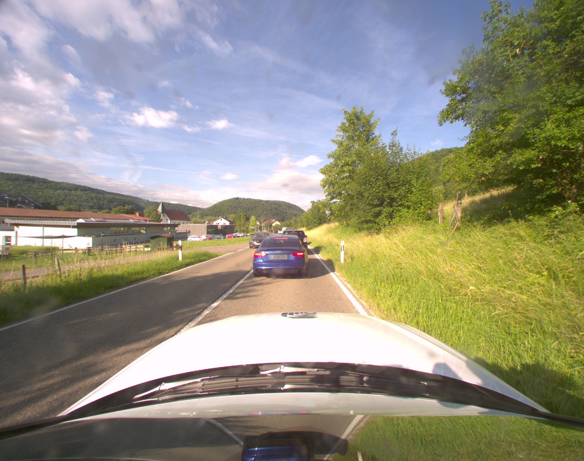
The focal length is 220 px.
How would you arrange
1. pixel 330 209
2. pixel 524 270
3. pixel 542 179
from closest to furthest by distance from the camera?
pixel 524 270 → pixel 542 179 → pixel 330 209

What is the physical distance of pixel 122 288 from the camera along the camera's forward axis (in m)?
5.84

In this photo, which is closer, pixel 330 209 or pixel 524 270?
pixel 524 270

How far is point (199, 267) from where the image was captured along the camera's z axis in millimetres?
9317

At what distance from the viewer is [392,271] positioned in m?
6.43

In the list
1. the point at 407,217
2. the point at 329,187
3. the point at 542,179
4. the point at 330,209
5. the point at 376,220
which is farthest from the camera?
the point at 330,209

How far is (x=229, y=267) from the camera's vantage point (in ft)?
29.5

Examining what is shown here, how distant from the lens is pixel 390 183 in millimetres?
16499

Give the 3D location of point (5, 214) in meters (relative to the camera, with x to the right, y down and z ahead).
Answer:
(-60.46, -3.00, 45.45)

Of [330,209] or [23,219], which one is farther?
[23,219]

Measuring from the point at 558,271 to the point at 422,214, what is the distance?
11368 millimetres

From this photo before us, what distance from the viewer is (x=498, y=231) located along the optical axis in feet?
21.6

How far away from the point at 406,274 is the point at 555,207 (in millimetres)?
3850

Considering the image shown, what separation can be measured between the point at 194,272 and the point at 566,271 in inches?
371

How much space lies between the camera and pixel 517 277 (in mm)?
4249

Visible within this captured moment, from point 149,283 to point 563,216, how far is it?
11408 mm

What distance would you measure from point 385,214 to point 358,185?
4.76 metres

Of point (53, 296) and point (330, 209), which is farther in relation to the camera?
point (330, 209)

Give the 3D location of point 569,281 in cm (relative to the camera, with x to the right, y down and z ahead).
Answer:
(458, 86, 366)

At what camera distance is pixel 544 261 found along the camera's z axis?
4.26 meters

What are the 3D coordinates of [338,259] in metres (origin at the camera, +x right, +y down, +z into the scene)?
(2.08, 1.48, 10.80)

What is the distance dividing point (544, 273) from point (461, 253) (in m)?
1.40

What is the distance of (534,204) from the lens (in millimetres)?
6523
